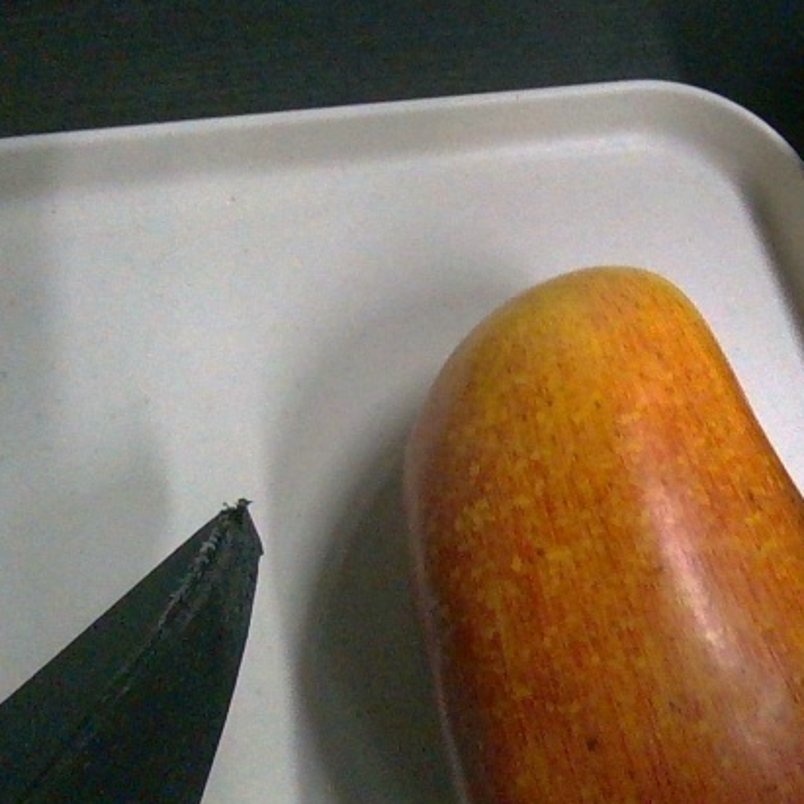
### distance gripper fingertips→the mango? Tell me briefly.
Distance from the fingertips to the mango: 0.7 in.

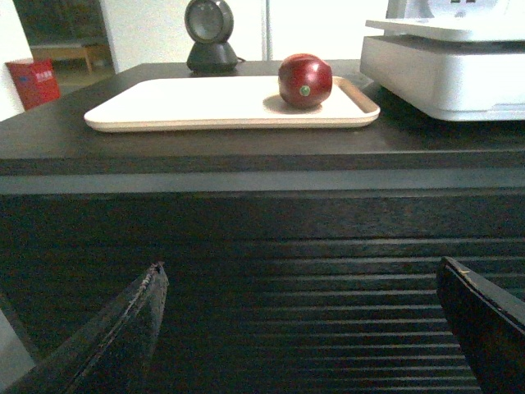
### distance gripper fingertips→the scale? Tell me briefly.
Distance from the fingertips to the scale: 10.2 in.

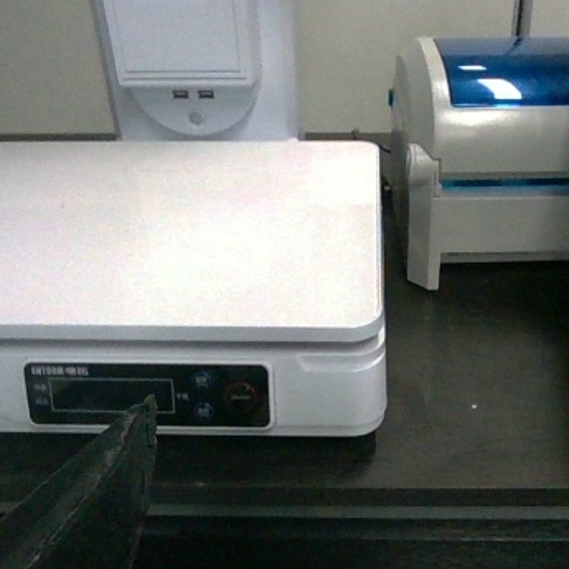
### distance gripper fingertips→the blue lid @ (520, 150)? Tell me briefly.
Distance from the fingertips to the blue lid @ (520, 150): 16.2 in.

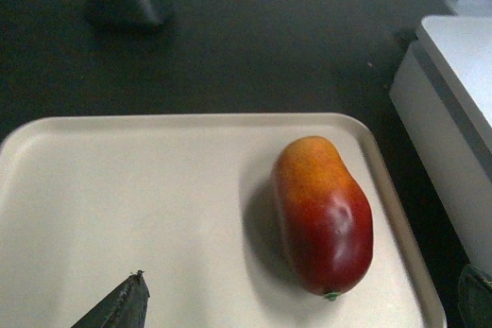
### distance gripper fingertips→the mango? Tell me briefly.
Distance from the fingertips to the mango: 4.9 in.

